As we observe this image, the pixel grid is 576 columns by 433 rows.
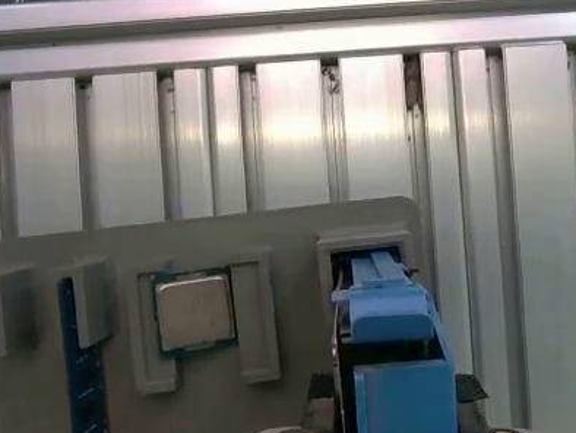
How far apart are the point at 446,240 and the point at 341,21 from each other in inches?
4.65

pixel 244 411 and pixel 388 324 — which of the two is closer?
pixel 388 324

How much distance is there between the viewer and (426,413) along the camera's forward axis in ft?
0.393

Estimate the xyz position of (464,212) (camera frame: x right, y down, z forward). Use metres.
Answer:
(0.085, -0.002, 0.274)

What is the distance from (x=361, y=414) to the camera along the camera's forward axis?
0.121m

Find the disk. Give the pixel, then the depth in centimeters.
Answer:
[392,392], 12.1 centimeters

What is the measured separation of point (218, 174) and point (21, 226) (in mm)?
99

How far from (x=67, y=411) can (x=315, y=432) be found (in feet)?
0.663

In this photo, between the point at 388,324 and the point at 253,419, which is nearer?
the point at 388,324

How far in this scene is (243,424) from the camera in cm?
27.7

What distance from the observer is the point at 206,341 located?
0.270 metres

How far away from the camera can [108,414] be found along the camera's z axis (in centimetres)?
28.3

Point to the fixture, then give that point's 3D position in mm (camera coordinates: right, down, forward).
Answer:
(209,230), at (-35, 6, 276)

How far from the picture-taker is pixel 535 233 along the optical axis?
0.883ft

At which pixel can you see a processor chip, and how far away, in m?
(192, 310), 0.269 m

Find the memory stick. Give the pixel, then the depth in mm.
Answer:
(75, 392), 263 mm

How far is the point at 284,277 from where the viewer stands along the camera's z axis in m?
0.271

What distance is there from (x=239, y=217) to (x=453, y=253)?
0.103m

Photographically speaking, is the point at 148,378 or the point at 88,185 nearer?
the point at 148,378

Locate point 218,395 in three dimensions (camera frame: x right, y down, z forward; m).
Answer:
(-0.031, 0.082, 0.277)

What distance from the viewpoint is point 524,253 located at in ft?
0.886
